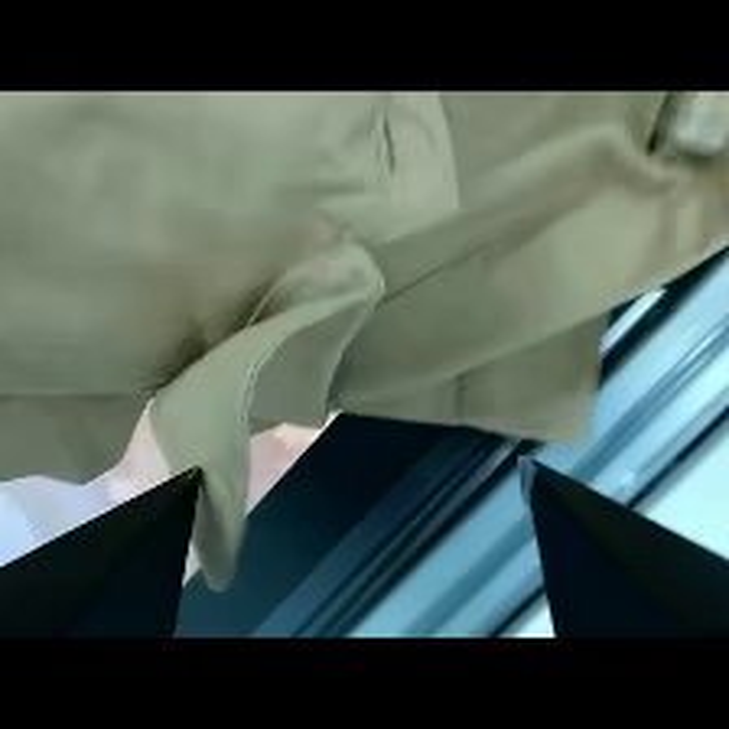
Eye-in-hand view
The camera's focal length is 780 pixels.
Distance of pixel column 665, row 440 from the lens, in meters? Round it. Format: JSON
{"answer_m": 0.26}
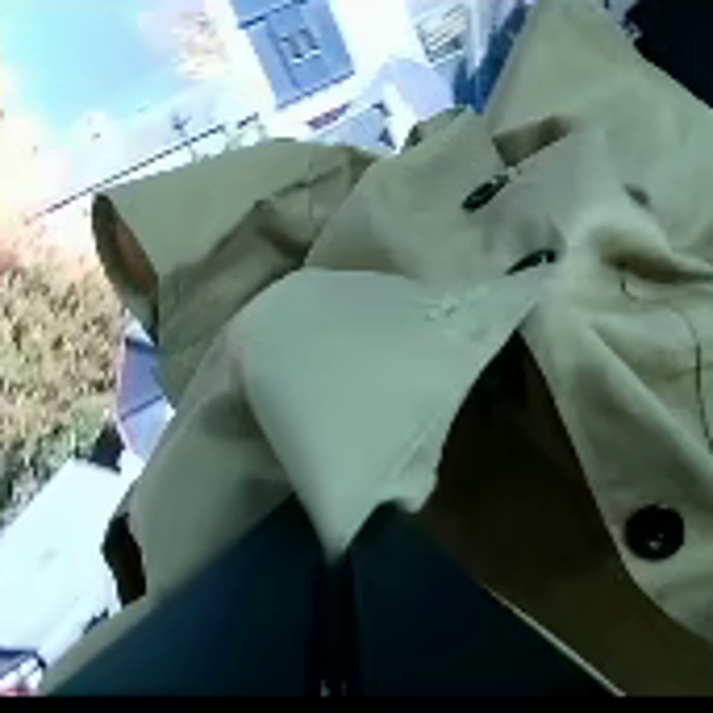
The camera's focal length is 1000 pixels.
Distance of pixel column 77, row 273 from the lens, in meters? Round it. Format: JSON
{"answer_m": 0.43}
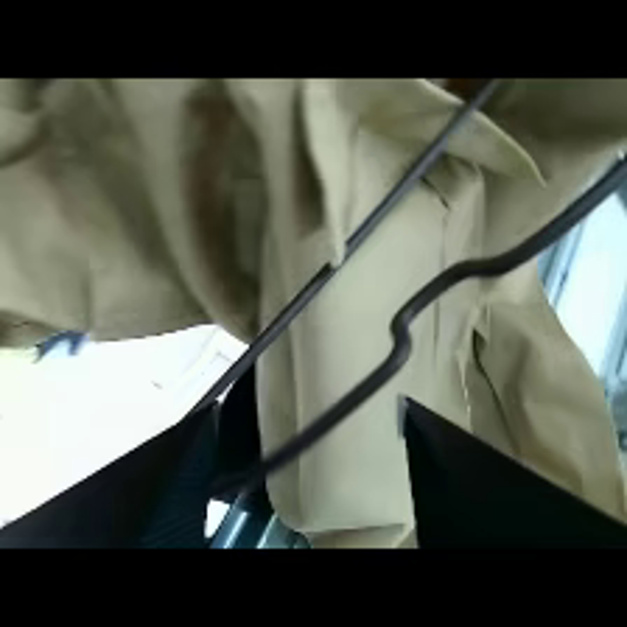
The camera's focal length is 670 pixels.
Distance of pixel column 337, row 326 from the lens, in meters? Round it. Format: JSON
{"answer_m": 0.30}
